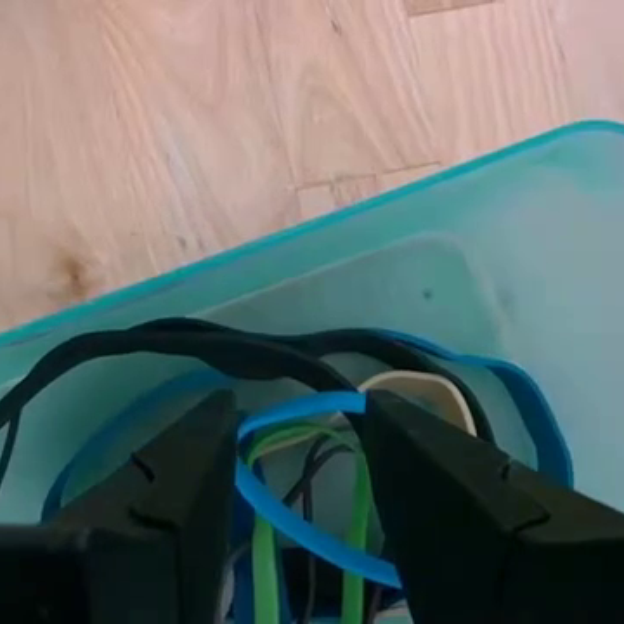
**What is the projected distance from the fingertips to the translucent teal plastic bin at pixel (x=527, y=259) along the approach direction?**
75 millimetres

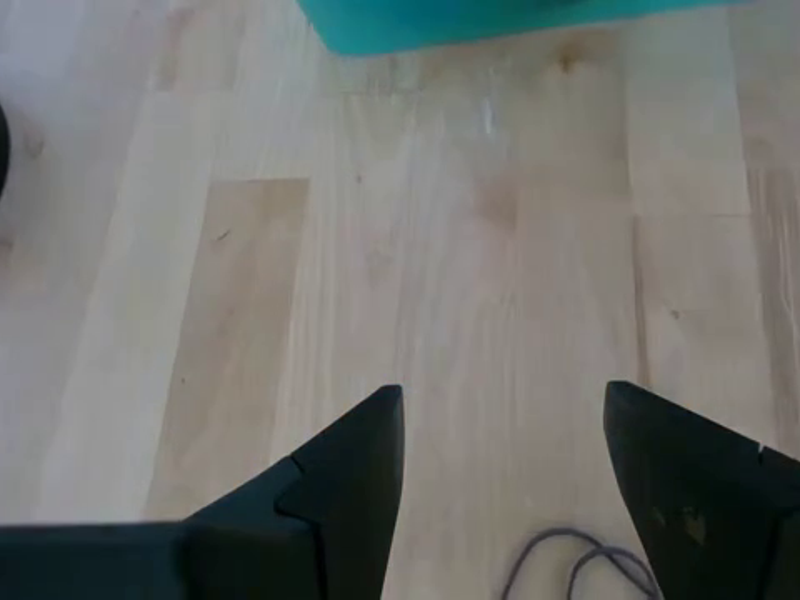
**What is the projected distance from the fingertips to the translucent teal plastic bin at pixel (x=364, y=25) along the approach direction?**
175 millimetres

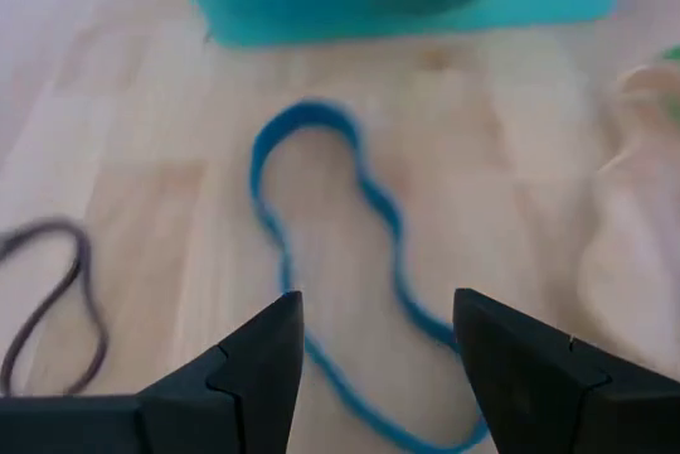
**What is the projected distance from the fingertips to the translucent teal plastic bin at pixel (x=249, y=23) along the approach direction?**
144 millimetres

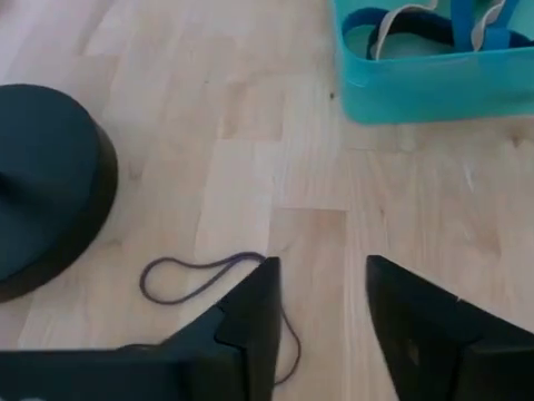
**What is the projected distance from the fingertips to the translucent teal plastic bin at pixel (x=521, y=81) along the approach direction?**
144 millimetres

